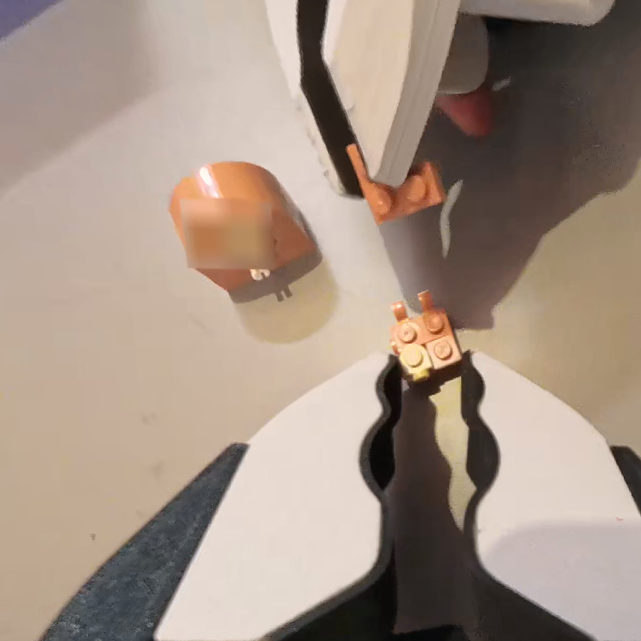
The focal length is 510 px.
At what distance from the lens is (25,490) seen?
0.181 metres

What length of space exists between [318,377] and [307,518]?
0.083 meters

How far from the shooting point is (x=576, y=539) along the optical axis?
6.5 centimetres

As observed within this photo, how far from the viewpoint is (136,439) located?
0.173 metres

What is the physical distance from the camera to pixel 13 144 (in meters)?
0.230

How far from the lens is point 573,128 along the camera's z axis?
0.513ft

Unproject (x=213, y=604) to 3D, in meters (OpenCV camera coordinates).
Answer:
(-0.013, 0.037, 0.066)

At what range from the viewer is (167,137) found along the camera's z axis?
0.208 m

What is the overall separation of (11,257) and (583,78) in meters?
0.202

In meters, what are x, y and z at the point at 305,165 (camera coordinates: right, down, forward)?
(-0.002, -0.049, 0.185)

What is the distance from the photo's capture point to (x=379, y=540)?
0.071 m

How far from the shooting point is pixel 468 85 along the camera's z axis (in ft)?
0.469

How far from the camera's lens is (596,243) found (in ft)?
0.467

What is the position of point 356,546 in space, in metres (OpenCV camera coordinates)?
(0.005, 0.033, 0.071)
